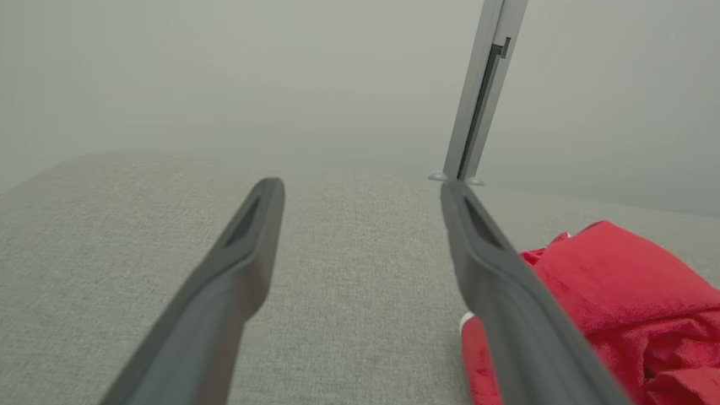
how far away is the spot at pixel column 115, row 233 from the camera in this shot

roughly 339 mm

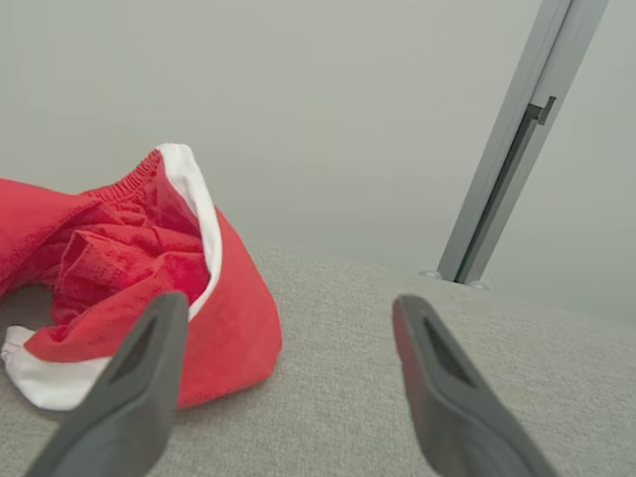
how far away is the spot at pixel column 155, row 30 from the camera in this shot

roughly 684 mm

